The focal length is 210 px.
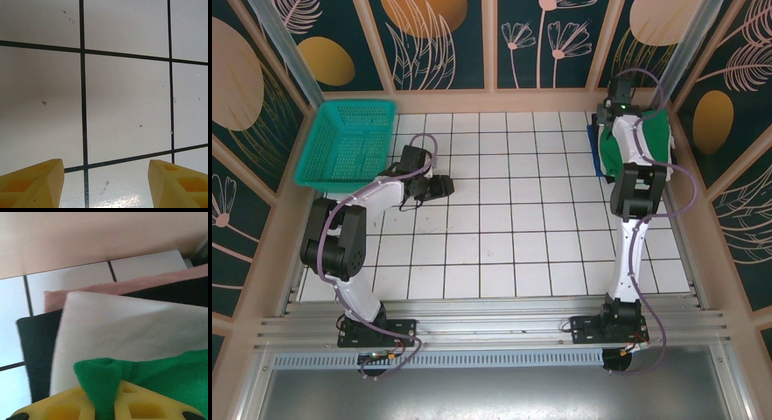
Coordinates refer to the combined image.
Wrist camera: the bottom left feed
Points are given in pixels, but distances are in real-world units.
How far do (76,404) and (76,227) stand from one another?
0.512ft

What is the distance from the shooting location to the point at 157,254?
262 millimetres

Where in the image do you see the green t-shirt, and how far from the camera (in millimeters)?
[194,381], 108 millimeters

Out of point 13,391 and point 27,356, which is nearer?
point 27,356

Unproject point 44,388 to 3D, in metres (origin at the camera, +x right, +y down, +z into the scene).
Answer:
(-0.043, 0.052, 0.147)

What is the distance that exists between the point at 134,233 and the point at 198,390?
160mm

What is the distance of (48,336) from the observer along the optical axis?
5.95 inches

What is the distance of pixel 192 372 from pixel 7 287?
199mm

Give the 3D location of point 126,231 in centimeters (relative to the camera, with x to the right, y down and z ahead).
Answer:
(2.2, -8.3, 20.4)

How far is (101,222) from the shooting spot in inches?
7.19

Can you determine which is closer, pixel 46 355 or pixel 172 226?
pixel 46 355

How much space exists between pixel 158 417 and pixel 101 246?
183 mm

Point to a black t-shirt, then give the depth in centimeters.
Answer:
(37,344), 14.8 centimeters

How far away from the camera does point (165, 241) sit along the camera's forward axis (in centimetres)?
23.9

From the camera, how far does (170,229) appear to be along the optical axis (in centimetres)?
21.9

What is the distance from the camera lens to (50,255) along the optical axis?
0.681 ft

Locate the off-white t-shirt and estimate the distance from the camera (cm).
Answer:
[141, 328], 13.7 cm

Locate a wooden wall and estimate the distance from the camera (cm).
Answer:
(89, 229), 18.7 cm

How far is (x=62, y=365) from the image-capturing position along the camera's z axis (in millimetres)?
120

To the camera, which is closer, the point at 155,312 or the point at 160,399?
the point at 160,399

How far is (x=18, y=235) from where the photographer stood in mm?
171
